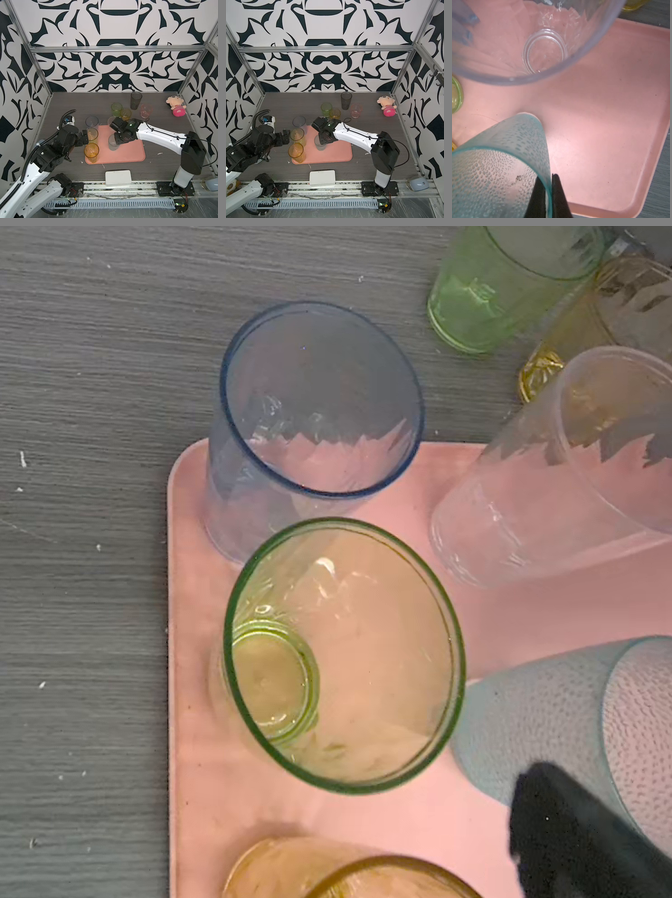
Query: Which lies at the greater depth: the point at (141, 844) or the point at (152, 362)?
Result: The point at (152, 362).
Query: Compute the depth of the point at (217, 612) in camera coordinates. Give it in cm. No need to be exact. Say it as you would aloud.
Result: Thirty-four centimetres.
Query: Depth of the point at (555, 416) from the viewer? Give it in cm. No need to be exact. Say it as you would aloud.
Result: Twenty-seven centimetres.
